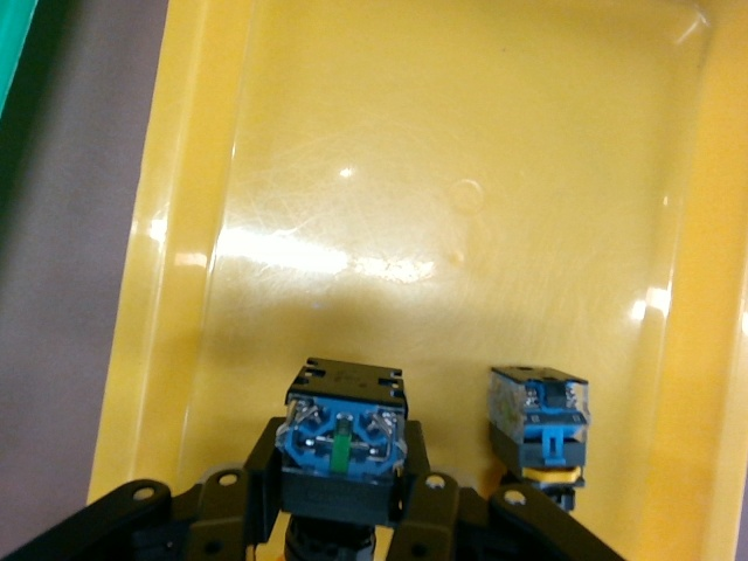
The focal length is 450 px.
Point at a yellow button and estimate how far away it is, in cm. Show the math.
Location: (552, 476)
Edges: (523, 476), (580, 474)
Size in pixels = sqrt((580 - 523)**2 + (476 - 474)**2) = 57 px
True size ~ 2.2 cm
Depth = focal length * true size / size in pixels = 450 * 2.2 / 57 = 17.4 cm
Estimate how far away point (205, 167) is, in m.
0.184
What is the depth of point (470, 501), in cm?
11.6
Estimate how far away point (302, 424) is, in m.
0.127
